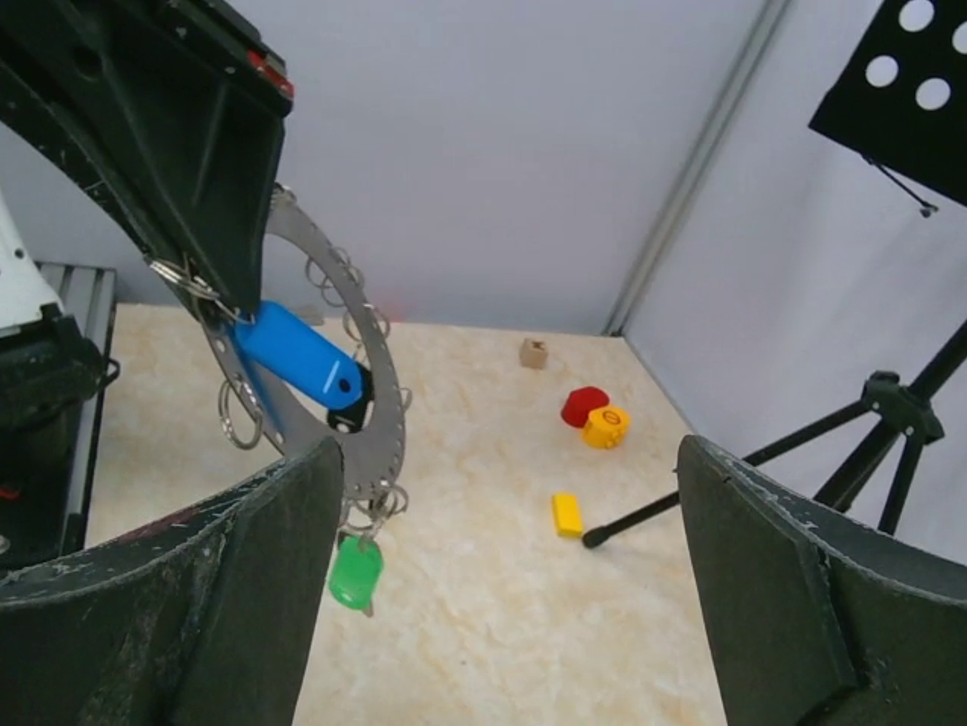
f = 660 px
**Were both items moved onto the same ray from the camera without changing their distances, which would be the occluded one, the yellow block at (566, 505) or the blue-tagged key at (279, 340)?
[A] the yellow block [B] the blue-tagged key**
[A]

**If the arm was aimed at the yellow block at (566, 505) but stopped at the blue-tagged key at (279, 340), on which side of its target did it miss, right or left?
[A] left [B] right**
[A]

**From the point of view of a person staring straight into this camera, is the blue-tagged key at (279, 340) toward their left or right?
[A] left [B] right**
[B]

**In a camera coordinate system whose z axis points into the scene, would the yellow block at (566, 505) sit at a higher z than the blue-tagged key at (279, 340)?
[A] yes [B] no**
[A]

